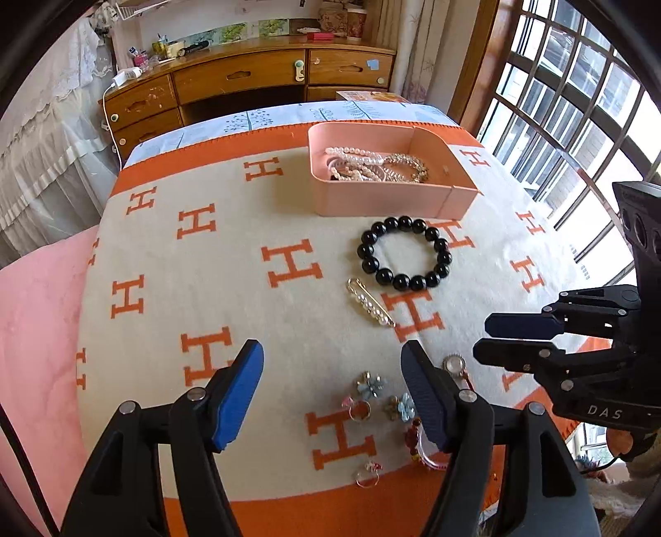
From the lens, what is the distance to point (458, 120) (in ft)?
2.327

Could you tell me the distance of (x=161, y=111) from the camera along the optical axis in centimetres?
65.6

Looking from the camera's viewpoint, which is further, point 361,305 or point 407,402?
point 361,305

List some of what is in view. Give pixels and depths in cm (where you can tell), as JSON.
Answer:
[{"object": "pearl pin", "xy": [371, 308], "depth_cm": 20.5}, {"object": "pink tray", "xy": [384, 203], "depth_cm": 24.3}, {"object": "barred window", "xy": [570, 108]}, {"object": "black bead bracelet", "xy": [407, 256]}, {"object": "red cord", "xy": [455, 366]}, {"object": "pink cloth", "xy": [37, 331]}]

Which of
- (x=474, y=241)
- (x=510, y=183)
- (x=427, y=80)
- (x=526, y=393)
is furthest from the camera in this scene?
(x=427, y=80)

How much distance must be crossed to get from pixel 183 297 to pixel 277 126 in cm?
30.6

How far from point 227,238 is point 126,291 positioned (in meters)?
0.125

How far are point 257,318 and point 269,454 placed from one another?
109 mm

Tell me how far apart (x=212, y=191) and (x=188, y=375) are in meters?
0.210

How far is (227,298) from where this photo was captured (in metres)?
0.206

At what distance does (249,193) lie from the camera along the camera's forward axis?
270mm

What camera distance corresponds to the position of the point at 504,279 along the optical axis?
232 mm

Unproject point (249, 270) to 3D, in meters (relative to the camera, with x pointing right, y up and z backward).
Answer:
(-0.071, 0.009, -0.220)

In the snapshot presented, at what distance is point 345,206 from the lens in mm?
244

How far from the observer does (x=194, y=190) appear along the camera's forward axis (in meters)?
0.271

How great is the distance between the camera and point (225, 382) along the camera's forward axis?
8.3cm

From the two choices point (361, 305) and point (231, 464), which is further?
point (361, 305)

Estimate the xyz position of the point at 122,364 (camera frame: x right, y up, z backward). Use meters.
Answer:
(-0.189, -0.077, -0.165)
